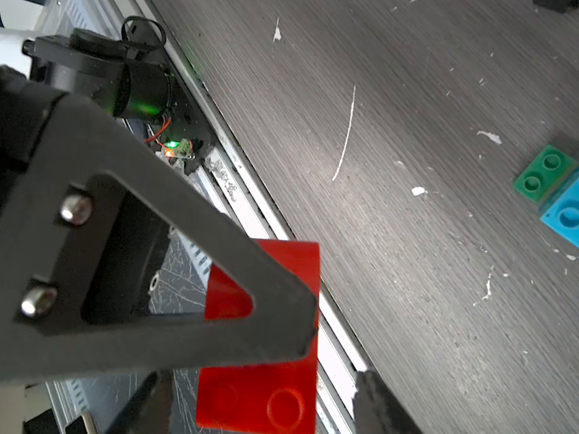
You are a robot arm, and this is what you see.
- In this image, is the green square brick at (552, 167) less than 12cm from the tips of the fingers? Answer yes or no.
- no
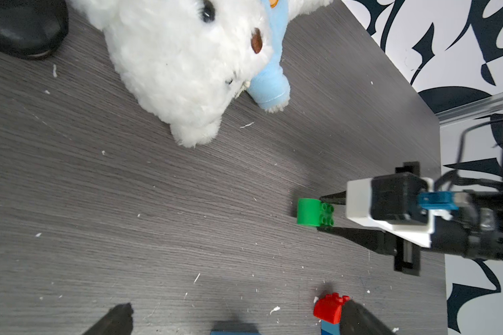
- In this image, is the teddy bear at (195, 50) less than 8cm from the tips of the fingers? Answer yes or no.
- no
